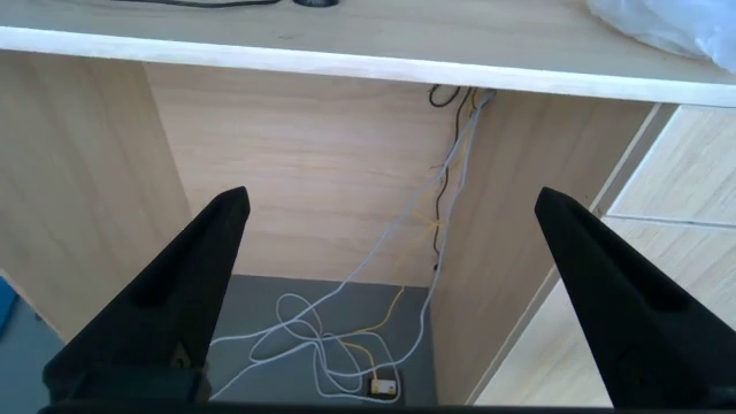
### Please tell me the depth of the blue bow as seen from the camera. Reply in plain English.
I can't tell, because I don't see any blue bow.

### Give me the depth of point (512, 173). Reply in plain English.
65.8 cm.

